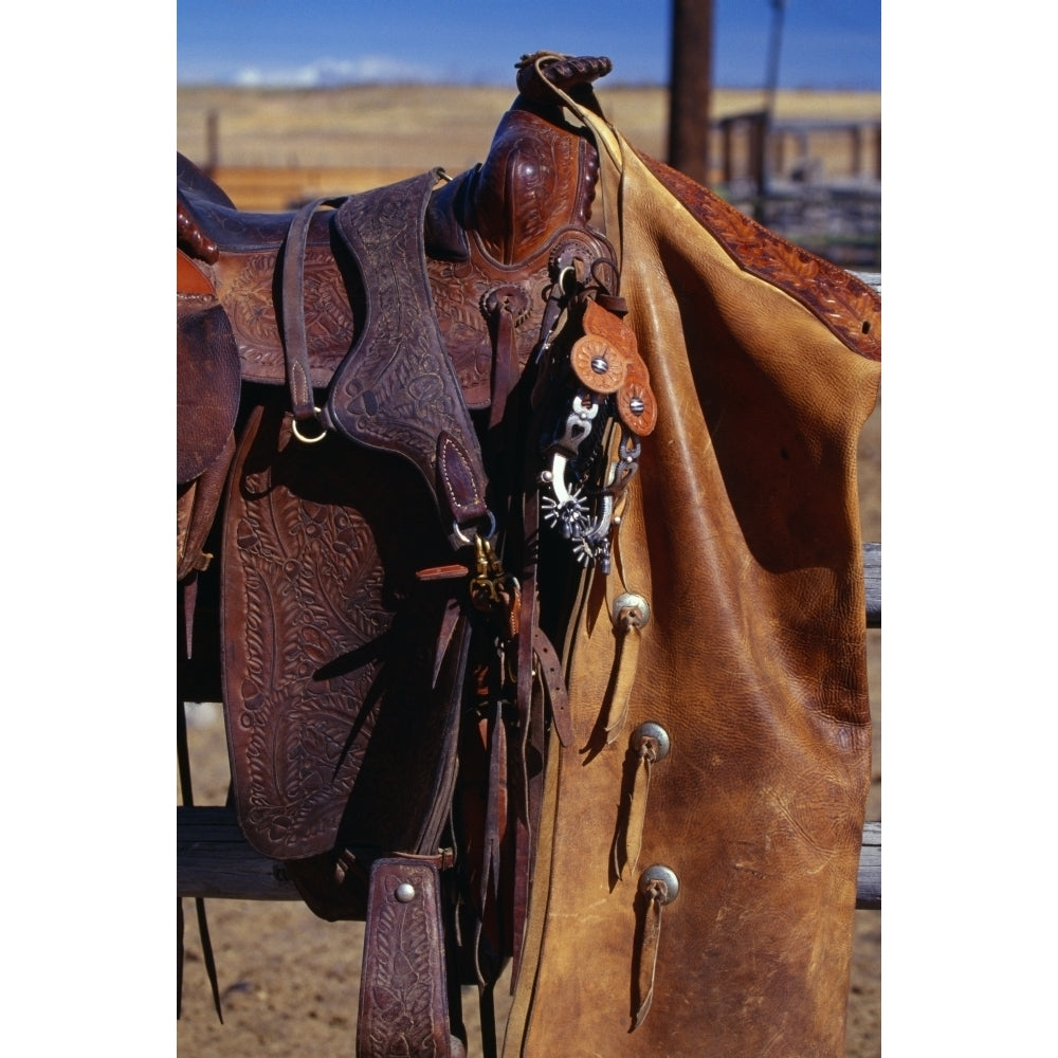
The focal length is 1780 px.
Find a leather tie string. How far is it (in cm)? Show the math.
Position in the image: (650, 946)
Edges: (637, 1027), (658, 878)
Span in the image = sqrt((658 - 637)^2 + (1027 - 878)^2) = 150 px
Actual span: about 13.1 cm
Depth = focal length * actual span / span in the image = 1780 * 13.1 / 150 = 155.5 cm
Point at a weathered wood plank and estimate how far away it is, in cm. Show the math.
Position in the image: (267, 880)
Edges: (177, 859), (880, 870)
Span in the image = sqrt((880 - 177)^2 + (870 - 859)^2) = 703 px
Actual span: about 76.0 cm
Depth = focal length * actual span / span in the image = 1780 * 76.0 / 703 = 192.4 cm
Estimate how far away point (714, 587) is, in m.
1.531
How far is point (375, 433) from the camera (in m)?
1.518
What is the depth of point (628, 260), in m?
1.538
